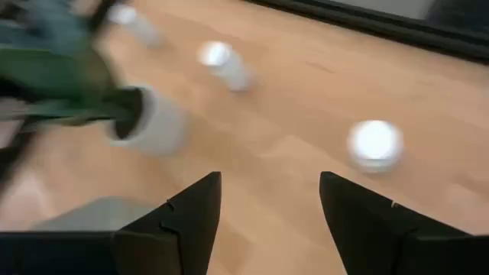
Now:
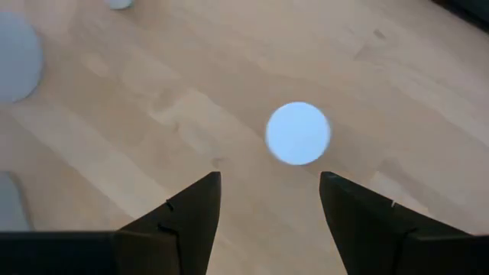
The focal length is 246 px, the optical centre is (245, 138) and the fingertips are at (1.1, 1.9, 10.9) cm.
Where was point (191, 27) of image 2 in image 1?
[288, 97]
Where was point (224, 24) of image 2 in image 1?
[310, 92]
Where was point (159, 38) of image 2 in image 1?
[265, 106]
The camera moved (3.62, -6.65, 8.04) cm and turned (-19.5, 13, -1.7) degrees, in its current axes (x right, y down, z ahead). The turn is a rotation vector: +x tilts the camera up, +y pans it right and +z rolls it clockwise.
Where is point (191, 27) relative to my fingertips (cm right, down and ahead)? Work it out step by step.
In image 1: (288, 97)
Lens distortion: small
Corrected for the turn = (288, 97) rotated by (19.5, -13, 1.7) degrees = (236, 4)
Shift in x = 236 - 191 = 45 px
Pixels from centre = 236 - 245 = -9 px
Depth = (focal length * move right - pixels from centre * move ahead) / shift = (246 * 3.62 - (-9) * 8.04) / 45 = (890.52 - (-72.36)) / 45 = 962.88 / 45 = 21.4 cm
Right of the camera = (x - centre x) * depth / focal length = (191 - 245) * 21.4 / 246 = -4.7 cm
Down from the camera = (y - centre y) * depth / focal length = (27 - 138) * 21.4 / 246 = -9.7 cm
Offset = (right, down, depth) - fingertips = (-4.7, -9.7, 21.4) - (1.1, 1.9, 10.9) = (-5.8, -11.6, 10.5) cm
Is that point where the fingertips would close? no
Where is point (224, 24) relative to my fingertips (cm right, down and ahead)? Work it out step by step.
In image 1: (310, 92)
Lens distortion: small
Corrected for the turn = (310, 92) rotated by (19.5, -13, 1.7) degrees = (260, 0)
Shift in x = 260 - 224 = 36 px
Pixels from centre = 260 - 245 = 15 px
Depth = (focal length * move right - pixels from centre * move ahead) / shift = (246 * 3.62 - 15 * 8.04) / 36 = (890.52 - 120.6) / 36 = 769.92 / 36 = 21.4 cm
Right of the camera = (x - centre x) * depth / focal length = (224 - 245) * 21.4 / 246 = -1.8 cm
Down from the camera = (y - centre y) * depth / focal length = (24 - 138) * 21.4 / 246 = -9.9 cm
Offset = (right, down, depth) - fingertips = (-1.8, -9.9, 21.4) - (1.1, 1.9, 10.9) = (-2.9, -11.8, 10.5) cm
Is that point where the fingertips would close? no
